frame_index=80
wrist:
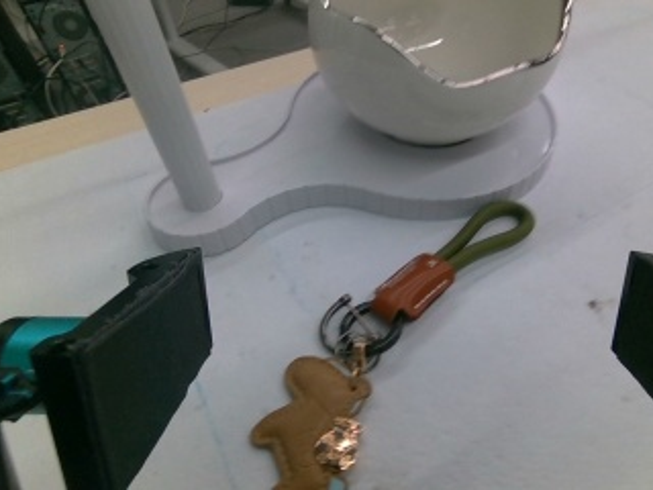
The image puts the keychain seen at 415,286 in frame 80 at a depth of 19 centimeters.
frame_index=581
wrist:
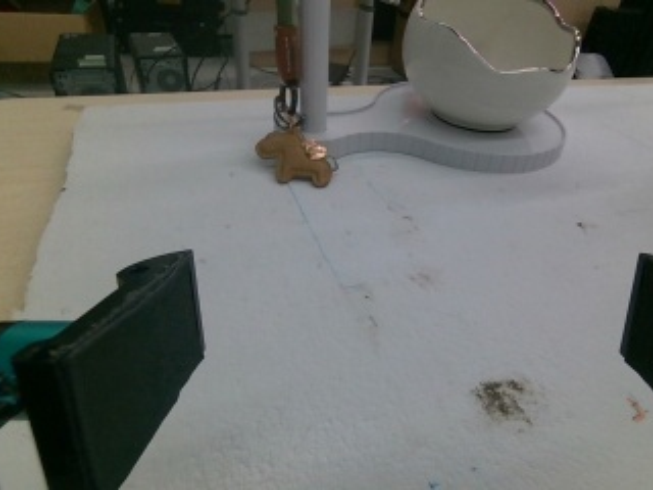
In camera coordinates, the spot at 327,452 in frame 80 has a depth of 16 centimeters.
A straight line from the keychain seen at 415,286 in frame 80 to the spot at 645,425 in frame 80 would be 10 centimeters long.
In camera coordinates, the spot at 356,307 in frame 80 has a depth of 20 centimeters.
